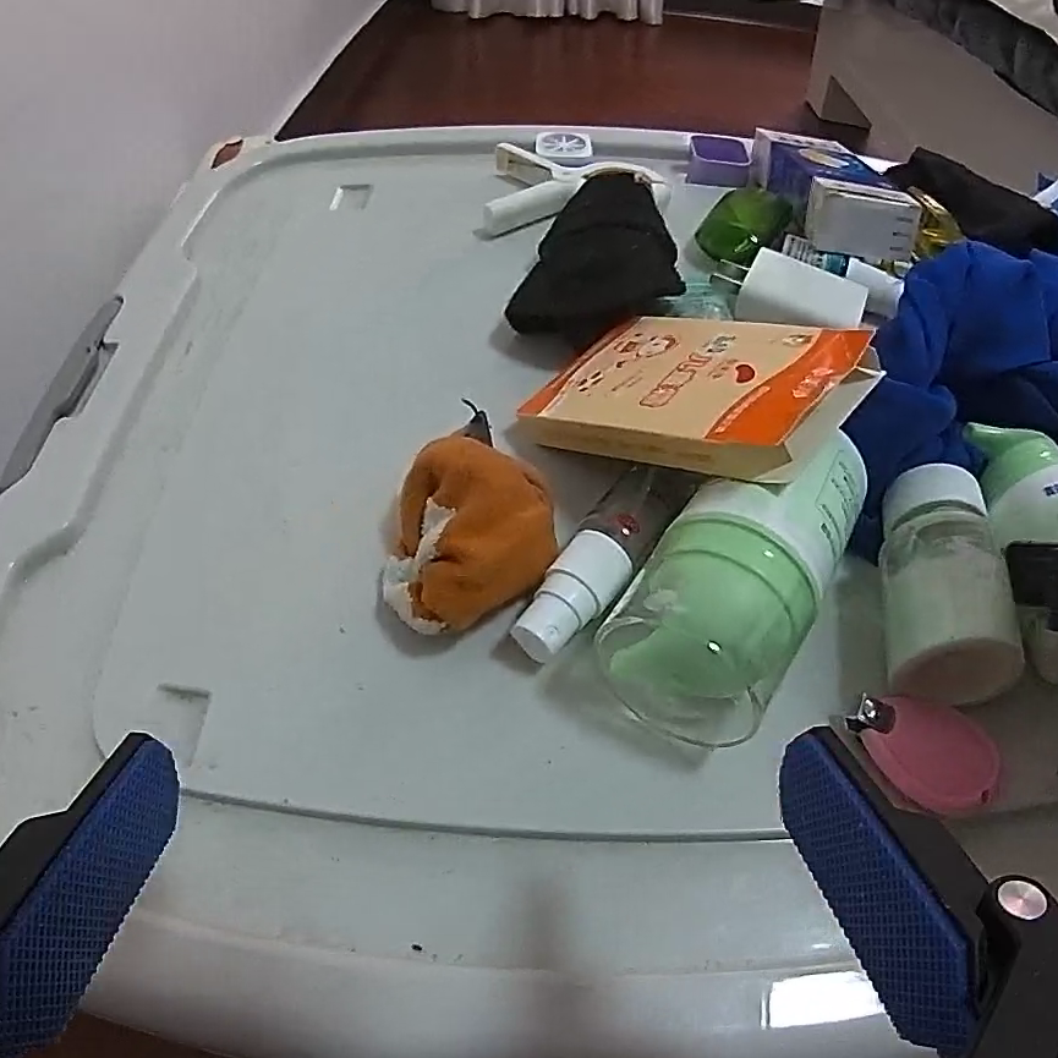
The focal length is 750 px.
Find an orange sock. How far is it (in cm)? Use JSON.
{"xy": [477, 537], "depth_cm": 19.9}
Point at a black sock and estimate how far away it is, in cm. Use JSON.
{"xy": [599, 266], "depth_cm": 27.2}
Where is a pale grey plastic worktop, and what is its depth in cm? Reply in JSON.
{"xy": [295, 328], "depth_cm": 30.3}
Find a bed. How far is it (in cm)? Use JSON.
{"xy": [881, 70], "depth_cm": 91.1}
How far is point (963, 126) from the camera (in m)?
0.704
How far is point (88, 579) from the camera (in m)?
0.233
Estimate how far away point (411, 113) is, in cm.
128.1
